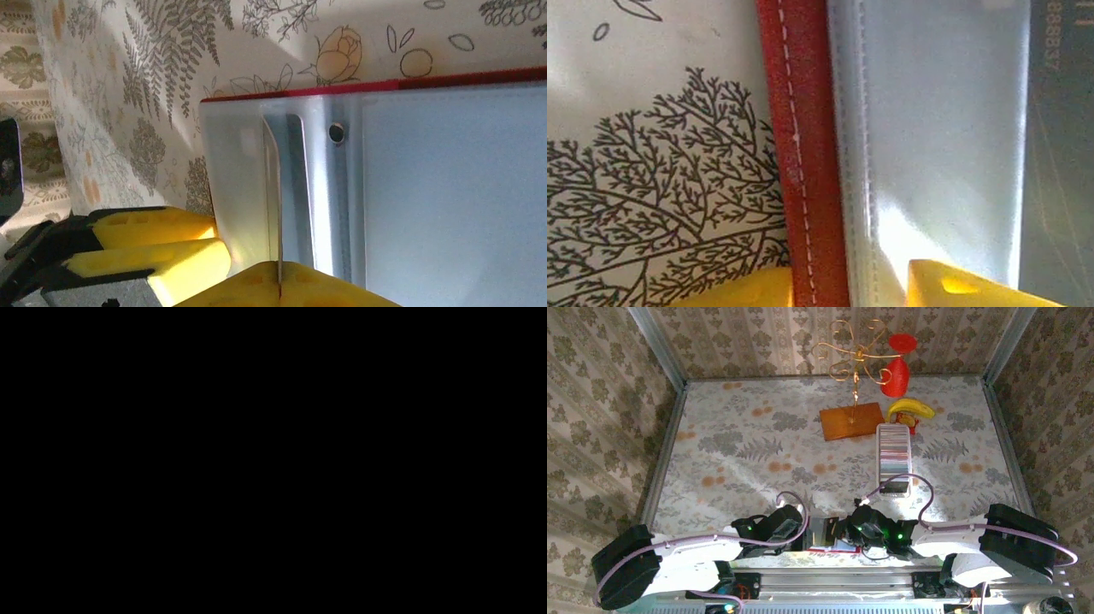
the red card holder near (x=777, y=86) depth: 82 mm.
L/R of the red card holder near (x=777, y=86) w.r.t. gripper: Left.
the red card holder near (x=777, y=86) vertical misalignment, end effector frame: Up: 38 mm.
